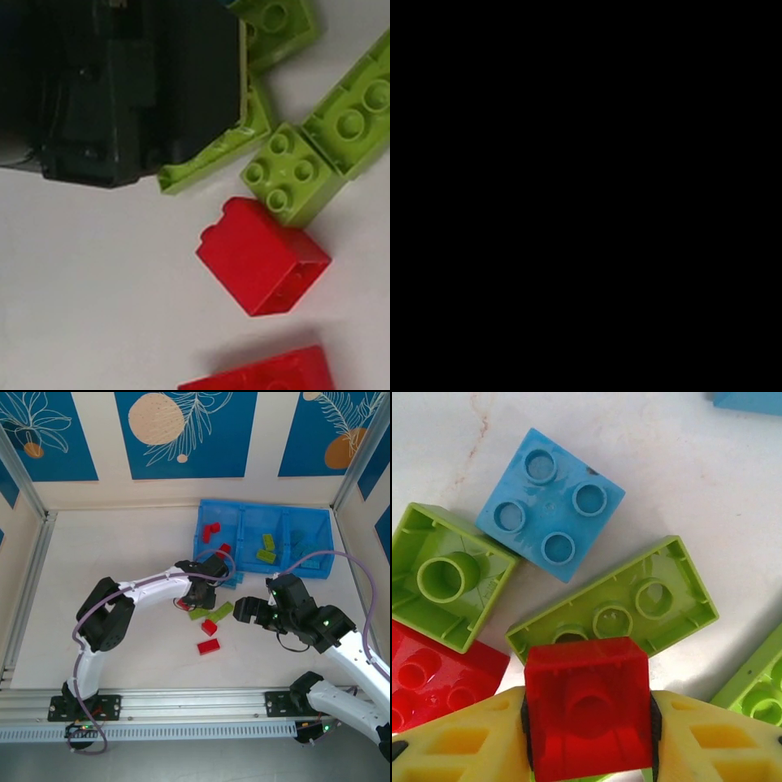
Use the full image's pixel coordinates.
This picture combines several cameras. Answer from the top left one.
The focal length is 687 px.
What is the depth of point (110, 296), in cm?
35.1
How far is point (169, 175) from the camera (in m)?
0.321
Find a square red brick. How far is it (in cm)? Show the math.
Position in the image: (263, 258)
Opposite edges: (216, 222), (303, 294)
Apparent size = √((303 − 216)² + (294 − 222)²) = 113 px
Physical size ≈ 4.7 cm
Distance = focal length × physical size ÷ apparent size = 687 × 4.7 ÷ 113 = 28.6 cm
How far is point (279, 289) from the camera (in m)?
0.272
